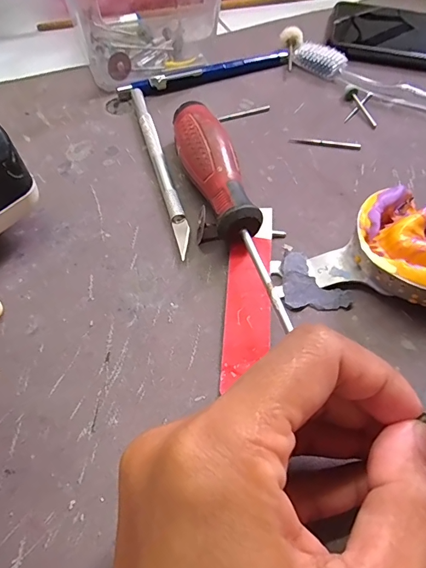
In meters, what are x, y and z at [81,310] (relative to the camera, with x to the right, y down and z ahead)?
(-0.060, 0.012, 0.186)

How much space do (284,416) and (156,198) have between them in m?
0.159

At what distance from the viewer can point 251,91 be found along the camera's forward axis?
0.929ft

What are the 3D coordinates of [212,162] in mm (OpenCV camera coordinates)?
(0, -61, 205)

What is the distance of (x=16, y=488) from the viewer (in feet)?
0.478

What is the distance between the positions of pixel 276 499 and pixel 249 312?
0.104 metres

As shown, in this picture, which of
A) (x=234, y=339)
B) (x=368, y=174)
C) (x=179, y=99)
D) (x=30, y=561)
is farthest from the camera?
(x=179, y=99)

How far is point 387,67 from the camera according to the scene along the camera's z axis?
301mm

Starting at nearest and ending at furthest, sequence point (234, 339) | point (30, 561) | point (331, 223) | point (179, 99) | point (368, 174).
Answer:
point (30, 561)
point (234, 339)
point (331, 223)
point (368, 174)
point (179, 99)

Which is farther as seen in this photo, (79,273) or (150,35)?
(150,35)

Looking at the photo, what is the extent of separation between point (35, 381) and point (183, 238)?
94 mm

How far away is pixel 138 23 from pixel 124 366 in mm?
271

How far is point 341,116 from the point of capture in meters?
0.273

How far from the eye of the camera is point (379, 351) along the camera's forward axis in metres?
0.181

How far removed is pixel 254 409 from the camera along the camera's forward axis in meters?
0.094

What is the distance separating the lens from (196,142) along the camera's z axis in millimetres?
212

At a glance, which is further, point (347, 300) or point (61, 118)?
point (61, 118)

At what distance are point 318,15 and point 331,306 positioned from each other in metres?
0.284

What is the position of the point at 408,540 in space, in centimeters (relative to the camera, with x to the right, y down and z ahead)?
(4.6, 6.1, 9.6)

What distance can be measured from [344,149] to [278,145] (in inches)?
1.59

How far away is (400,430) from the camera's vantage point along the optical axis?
11.8 cm

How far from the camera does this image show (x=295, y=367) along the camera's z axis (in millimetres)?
101

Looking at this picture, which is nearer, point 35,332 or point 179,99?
point 35,332
